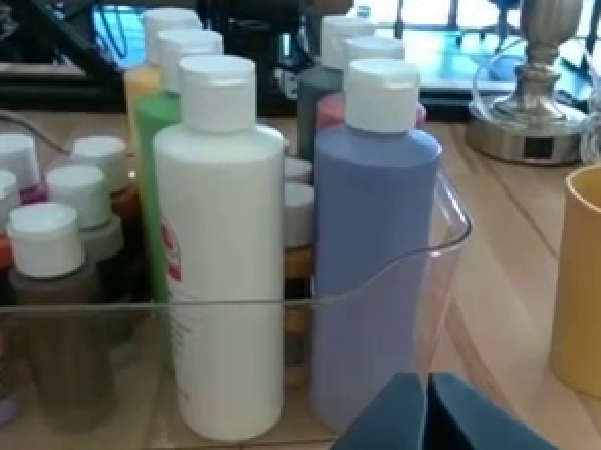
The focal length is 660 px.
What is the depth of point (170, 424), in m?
0.290
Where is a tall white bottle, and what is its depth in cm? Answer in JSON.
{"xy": [219, 153], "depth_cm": 22.9}
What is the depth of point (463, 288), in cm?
44.0
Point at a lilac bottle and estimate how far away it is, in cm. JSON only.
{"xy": [375, 157], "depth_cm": 24.2}
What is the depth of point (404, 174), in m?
0.243
